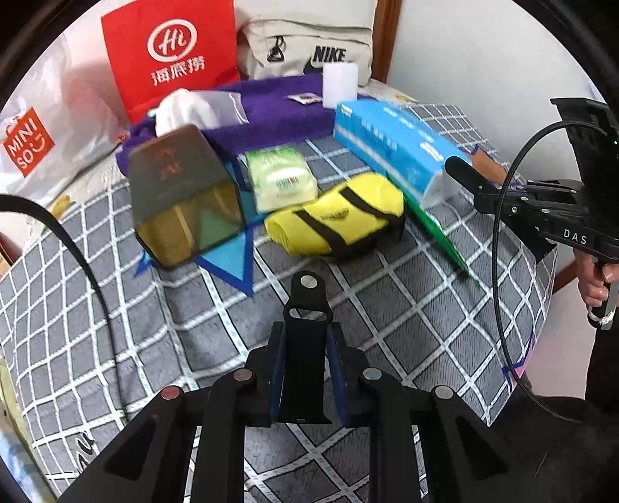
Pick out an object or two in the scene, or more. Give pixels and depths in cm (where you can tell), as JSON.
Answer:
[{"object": "red paper bag", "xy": [170, 53]}, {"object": "small green tissue pack", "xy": [281, 179], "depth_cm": 18.1}, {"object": "purple towel", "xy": [277, 108], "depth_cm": 31.5}, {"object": "white plastic bag", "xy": [30, 143]}, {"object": "blue tissue pack", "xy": [390, 146], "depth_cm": 20.3}, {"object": "metal rivet", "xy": [309, 282], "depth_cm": 13.9}]

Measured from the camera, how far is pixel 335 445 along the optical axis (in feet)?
0.386

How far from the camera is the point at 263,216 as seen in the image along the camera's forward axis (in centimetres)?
20.5

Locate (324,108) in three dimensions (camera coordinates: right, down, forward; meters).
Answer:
(0.031, -0.258, 0.319)

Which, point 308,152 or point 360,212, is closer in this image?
point 360,212

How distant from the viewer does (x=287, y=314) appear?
127mm

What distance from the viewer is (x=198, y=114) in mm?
245

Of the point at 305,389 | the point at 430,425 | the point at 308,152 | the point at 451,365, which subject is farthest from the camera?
the point at 308,152

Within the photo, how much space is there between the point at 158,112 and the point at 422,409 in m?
0.417

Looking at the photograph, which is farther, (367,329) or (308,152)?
(308,152)

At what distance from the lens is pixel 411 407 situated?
0.204ft

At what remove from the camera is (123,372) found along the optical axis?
0.411ft

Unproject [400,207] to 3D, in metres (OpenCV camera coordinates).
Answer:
(0.074, -0.049, 0.172)

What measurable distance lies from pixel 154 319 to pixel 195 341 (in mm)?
36

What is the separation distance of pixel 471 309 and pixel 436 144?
167 millimetres

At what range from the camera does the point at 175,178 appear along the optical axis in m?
0.142

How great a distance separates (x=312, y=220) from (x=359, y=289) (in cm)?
6.3

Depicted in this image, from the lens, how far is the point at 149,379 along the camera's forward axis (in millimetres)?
125
